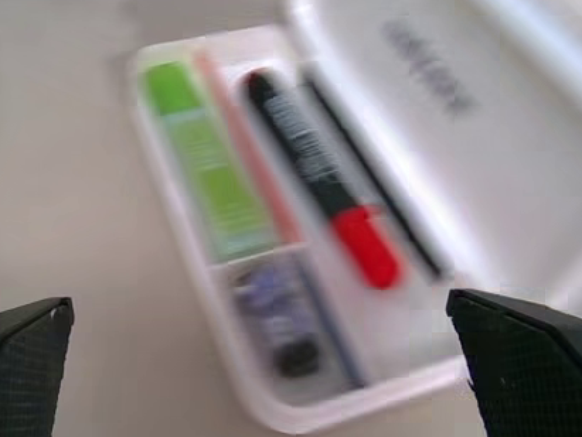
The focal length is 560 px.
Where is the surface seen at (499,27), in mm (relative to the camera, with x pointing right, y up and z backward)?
(59, 54, -173)

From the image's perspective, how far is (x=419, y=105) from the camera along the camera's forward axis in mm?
226

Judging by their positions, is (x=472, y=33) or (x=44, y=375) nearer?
(x=44, y=375)

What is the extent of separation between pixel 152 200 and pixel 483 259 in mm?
145

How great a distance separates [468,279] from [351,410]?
0.07m

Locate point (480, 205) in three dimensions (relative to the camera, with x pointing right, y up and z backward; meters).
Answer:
(0.067, 0.004, -0.209)

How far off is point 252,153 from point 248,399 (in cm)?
11.5

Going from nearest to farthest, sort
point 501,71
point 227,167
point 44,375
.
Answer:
point 44,375 → point 501,71 → point 227,167

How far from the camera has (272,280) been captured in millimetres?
225

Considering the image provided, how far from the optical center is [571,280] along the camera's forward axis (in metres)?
0.18

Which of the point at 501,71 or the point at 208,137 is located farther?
the point at 208,137

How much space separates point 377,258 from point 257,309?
0.168 ft

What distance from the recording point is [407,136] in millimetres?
240

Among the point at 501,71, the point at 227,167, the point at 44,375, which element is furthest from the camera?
the point at 227,167

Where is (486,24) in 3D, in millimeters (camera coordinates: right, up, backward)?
(57, 57, -179)

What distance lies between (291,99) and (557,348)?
21.4 cm

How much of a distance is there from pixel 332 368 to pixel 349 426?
0.89 inches

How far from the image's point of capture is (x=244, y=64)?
301 millimetres

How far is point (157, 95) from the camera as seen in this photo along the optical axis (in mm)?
270

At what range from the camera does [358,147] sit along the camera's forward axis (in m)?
0.26

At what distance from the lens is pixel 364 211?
9.18 inches

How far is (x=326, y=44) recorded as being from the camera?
0.923 ft
